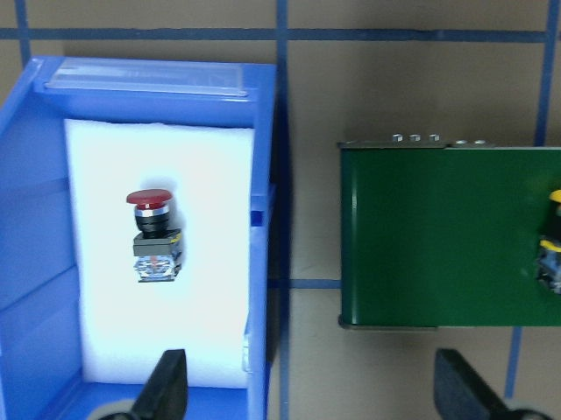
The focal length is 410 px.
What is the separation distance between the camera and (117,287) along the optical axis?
0.387 m

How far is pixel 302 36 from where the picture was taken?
366mm

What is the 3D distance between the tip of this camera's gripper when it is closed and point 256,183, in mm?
129

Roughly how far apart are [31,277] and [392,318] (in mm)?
296

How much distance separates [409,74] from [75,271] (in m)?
0.358

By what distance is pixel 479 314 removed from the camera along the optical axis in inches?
13.44

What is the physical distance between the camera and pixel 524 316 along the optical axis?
0.340 meters

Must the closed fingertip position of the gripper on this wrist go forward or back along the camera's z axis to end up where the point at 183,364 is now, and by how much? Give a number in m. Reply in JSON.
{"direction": "back", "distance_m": 0.019}

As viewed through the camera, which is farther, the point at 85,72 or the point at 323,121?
the point at 323,121

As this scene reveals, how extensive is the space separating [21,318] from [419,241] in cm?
31.7

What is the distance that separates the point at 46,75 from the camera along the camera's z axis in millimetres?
319

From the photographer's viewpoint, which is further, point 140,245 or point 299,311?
point 299,311

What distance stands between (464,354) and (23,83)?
47.8 cm

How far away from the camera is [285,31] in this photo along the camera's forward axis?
1.198ft

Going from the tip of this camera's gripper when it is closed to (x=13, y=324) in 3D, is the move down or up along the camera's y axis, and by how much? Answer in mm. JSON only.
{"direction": "down", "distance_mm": 26}

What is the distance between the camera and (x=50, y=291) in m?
0.343

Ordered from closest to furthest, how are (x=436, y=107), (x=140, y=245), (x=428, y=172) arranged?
1. (x=428, y=172)
2. (x=140, y=245)
3. (x=436, y=107)

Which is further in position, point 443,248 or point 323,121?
point 323,121

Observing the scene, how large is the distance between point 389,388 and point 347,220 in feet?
0.723

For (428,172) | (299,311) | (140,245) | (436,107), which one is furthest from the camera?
(299,311)

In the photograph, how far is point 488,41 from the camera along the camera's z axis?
0.363m

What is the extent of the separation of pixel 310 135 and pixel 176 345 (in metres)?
0.240

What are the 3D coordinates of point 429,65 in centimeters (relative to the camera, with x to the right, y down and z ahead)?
(13.3, -13.3, 36.8)

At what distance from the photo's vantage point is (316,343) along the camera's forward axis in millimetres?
427

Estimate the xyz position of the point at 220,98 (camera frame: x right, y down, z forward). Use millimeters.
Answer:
(-48, -88, 316)

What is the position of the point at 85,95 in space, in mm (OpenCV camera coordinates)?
(-156, -92, 320)

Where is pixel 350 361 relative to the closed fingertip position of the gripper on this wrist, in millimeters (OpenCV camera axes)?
(59, 102, 271)
